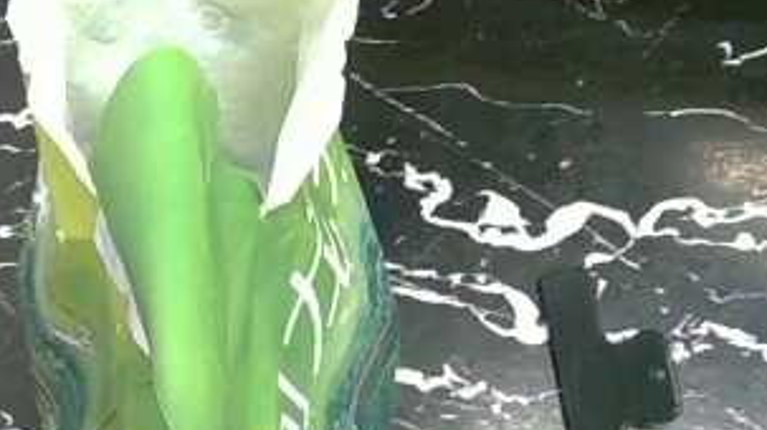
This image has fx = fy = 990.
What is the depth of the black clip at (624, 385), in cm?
37.2
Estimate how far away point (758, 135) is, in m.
0.409
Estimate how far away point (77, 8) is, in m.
0.190
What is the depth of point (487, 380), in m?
0.408
